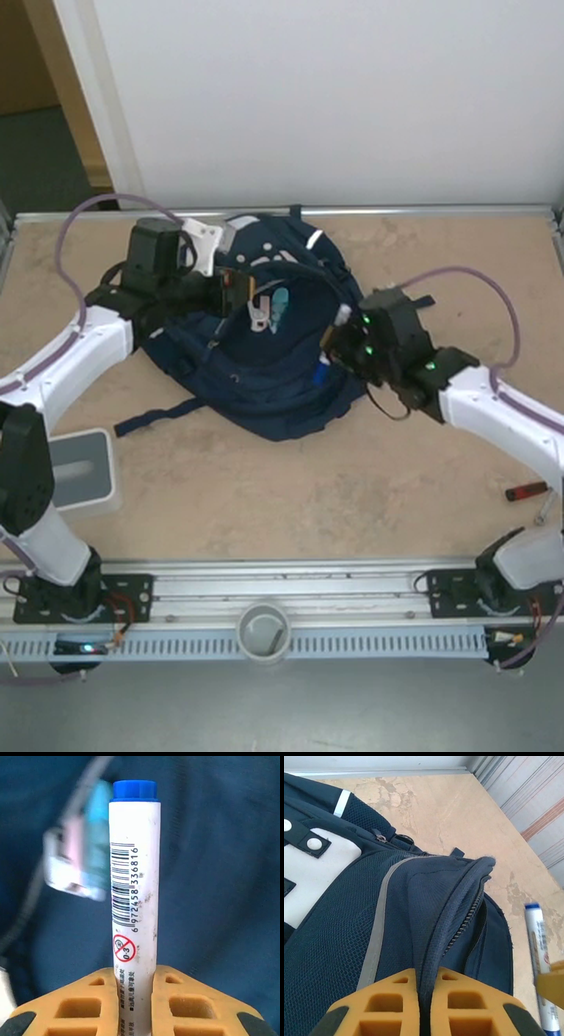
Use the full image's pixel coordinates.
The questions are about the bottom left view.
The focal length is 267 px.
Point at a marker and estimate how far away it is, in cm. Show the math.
Pixel: (134, 894)
Opposite edges: (111, 915), (158, 915)
Apparent size = 158 − 111 = 47 px
Physical size ≈ 1.3 cm
Depth = focal length × physical size ÷ apparent size = 267 × 1.3 ÷ 47 = 7.4 cm
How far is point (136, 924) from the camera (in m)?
0.074
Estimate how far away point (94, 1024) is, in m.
0.059
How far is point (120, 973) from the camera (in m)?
0.079
